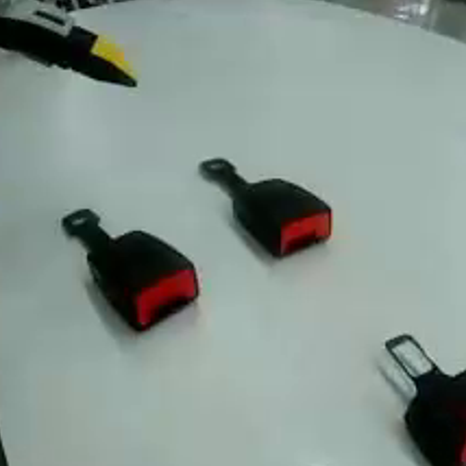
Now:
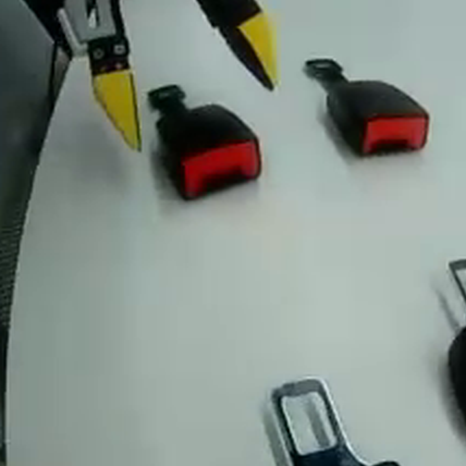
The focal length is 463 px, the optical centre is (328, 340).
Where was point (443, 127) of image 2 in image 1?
[340, 211]
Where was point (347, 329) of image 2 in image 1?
[318, 420]
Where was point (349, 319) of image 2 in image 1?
[317, 411]
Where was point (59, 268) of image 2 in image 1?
[41, 418]
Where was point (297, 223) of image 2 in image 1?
[244, 334]
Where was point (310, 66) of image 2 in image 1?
[205, 168]
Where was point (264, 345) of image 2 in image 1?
[256, 451]
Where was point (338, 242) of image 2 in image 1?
[285, 344]
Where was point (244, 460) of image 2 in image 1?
out of view
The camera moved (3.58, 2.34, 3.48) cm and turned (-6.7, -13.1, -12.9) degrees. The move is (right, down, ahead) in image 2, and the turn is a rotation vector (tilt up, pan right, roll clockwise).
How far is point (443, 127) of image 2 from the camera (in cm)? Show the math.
In image 1: (340, 211)
Lens distortion: too large to triangulate
Depth ≈ 33.3 cm
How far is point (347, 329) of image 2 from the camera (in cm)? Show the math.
In image 1: (318, 420)
Lens distortion: small
With the camera's turn undone = (318, 420) rotated by (6.7, 13.1, 12.9) degrees = (412, 374)
Shift in x = 412 − 347 = 65 px
Pixels from centre = 412 − 328 = 84 px
Depth = (focal length × move right − pixels from centre × move ahead) / shift = (463 × 3.58 − 84 × 3.48) / 65 = (1657.54 − 292.32) / 65 = 1365.22 / 65 = 21.0 cm
